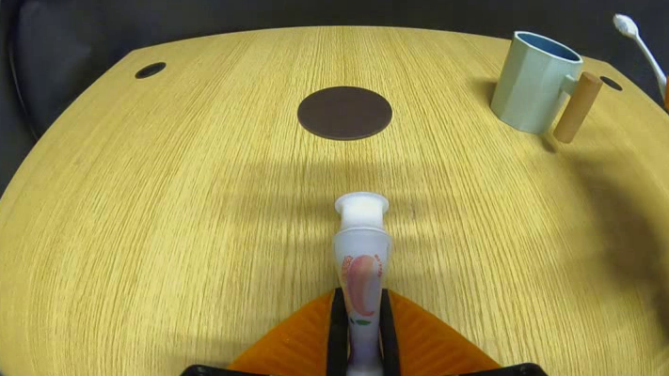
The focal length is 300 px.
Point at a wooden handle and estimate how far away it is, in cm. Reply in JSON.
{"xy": [576, 106], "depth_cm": 23.7}
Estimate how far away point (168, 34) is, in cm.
45.5
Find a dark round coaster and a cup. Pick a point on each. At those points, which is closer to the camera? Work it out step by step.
Dark round coaster: pixel (344, 113), depth ≈ 29.0 cm
Cup: pixel (533, 82), depth ≈ 25.4 cm
Compare the depths: 25.4 < 29.0
Answer: cup
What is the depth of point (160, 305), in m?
0.153
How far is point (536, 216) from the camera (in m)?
0.214
